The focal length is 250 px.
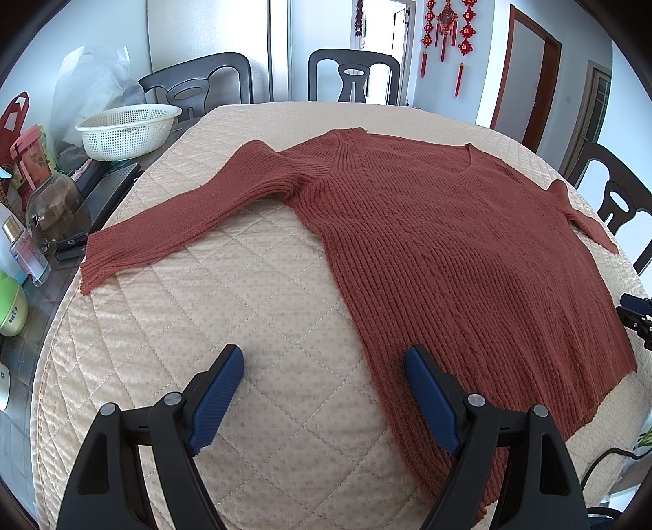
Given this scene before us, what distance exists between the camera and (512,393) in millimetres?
98

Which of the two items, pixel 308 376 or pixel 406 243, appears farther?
pixel 406 243

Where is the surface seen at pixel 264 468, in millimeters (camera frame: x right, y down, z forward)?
(-25, 83, 85)

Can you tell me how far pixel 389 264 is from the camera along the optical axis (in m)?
0.150

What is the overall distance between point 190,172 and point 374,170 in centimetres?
20.8

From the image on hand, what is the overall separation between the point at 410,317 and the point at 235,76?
842 mm

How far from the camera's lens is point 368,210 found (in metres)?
0.183

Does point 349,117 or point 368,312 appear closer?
point 368,312

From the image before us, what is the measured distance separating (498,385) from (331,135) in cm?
31.5

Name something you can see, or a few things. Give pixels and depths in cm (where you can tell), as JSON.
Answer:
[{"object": "white perforated basket", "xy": [126, 131]}, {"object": "rust-red knitted sweater", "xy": [448, 245], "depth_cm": 15.9}]

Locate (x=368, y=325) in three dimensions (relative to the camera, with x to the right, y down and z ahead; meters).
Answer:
(0.025, 0.024, 0.129)

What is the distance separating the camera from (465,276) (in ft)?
0.476

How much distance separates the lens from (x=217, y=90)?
1.916 ft

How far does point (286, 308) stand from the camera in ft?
0.458

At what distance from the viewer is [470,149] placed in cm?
30.8

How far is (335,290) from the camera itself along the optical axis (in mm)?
148

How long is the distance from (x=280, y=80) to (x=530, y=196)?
1.058m

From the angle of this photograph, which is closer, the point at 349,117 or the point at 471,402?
the point at 471,402
